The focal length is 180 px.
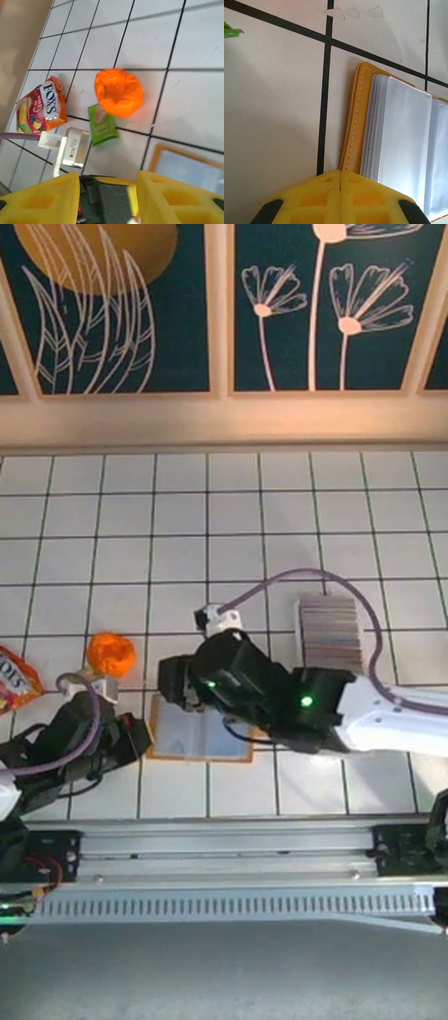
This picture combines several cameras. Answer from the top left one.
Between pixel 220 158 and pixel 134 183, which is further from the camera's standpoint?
pixel 134 183

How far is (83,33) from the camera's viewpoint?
0.415 meters

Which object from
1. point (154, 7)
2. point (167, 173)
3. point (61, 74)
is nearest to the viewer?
point (167, 173)

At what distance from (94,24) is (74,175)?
0.387 m

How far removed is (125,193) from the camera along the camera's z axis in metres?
0.209

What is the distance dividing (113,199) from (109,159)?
0.087 metres

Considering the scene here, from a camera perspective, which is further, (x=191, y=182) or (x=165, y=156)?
(x=165, y=156)

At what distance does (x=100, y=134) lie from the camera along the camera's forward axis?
0.289m

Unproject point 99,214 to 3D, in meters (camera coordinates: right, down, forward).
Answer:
(-0.014, 0.111, 0.197)

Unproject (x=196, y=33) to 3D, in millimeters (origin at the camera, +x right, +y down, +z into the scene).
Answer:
(119, -110, 265)

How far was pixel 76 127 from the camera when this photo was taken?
1.130ft

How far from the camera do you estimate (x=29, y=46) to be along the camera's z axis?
0.596 m

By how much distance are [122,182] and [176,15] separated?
0.860ft

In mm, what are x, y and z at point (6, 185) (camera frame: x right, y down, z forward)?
(-251, 174, 422)

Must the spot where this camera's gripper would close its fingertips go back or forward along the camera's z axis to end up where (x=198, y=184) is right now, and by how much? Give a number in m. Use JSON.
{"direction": "forward", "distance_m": 0.111}

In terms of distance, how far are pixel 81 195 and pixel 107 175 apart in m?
0.105

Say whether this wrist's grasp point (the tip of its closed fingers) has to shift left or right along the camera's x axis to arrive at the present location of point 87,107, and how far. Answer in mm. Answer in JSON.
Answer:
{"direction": "left", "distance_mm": 43}

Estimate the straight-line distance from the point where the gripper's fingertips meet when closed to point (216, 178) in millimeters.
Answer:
157

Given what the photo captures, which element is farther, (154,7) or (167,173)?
(154,7)

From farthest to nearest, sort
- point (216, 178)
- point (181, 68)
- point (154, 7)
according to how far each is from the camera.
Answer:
point (154, 7)
point (181, 68)
point (216, 178)

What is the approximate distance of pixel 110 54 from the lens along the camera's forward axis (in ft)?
1.143

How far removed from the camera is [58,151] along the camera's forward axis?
7.69 inches

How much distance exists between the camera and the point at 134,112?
28.4cm

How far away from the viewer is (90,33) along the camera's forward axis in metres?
0.399

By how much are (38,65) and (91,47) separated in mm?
187

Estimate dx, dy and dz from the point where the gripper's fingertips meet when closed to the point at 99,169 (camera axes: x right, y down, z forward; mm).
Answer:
(-16, 56, 197)

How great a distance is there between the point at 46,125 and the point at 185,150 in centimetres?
24.4
